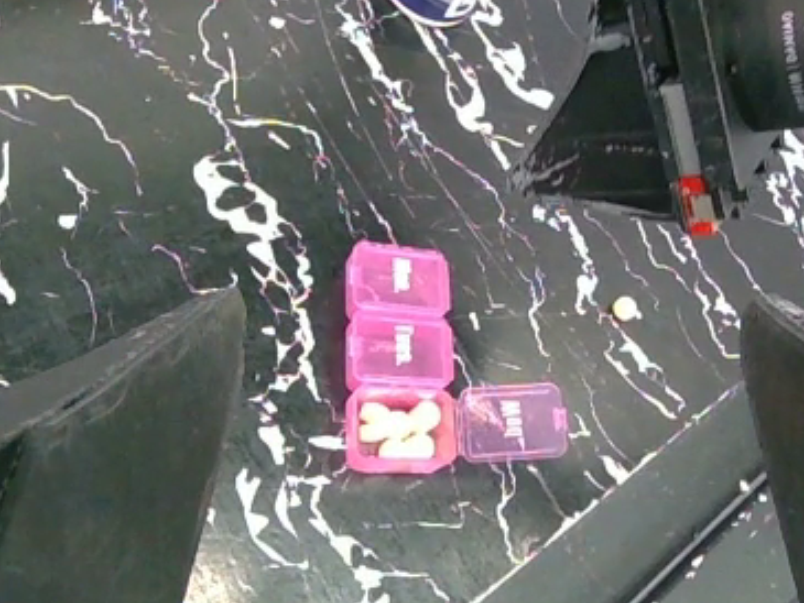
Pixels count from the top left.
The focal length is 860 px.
gripper pushed 20 centimeters where it points... still short of the magenta pill box near [393, 351]?
1) No 2) Yes
1) No
Does the end effector need a leftward or rightward shift to align with the magenta pill box near [393, 351]?
1) right 2) left
2) left
